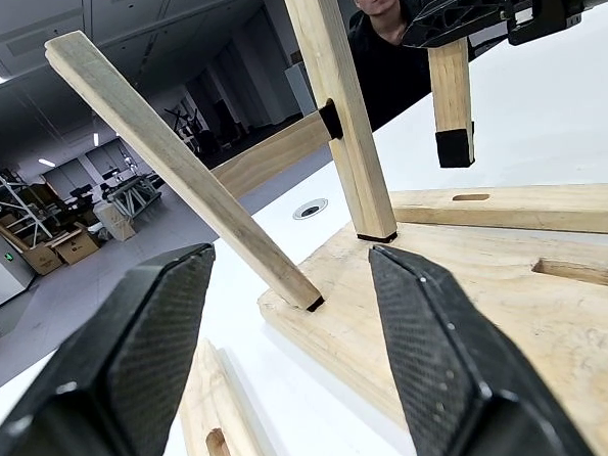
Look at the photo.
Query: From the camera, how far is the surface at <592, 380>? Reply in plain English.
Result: The camera sees the surface at <592, 380> at a depth of 4.7in.
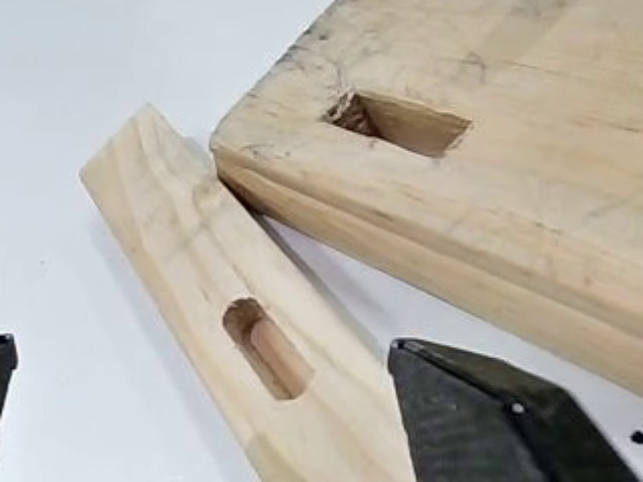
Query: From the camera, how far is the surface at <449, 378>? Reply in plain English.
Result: The camera sees the surface at <449, 378> at a depth of 3.2in.
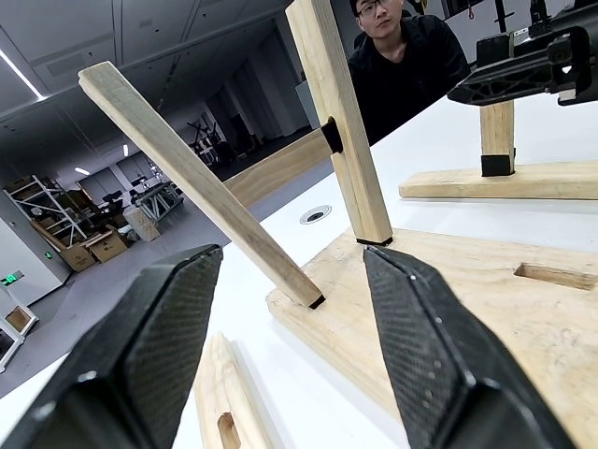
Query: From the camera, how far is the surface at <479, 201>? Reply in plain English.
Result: The camera sees the surface at <479, 201> at a depth of 11.9in.
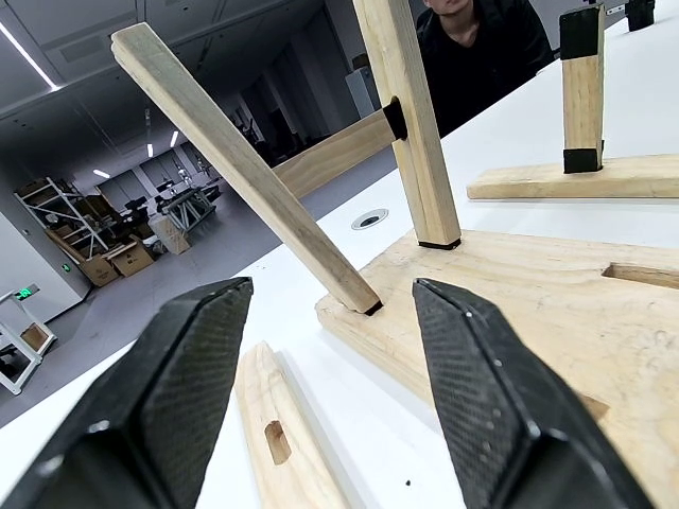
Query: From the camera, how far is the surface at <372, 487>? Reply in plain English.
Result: The camera sees the surface at <372, 487> at a depth of 6.4in.
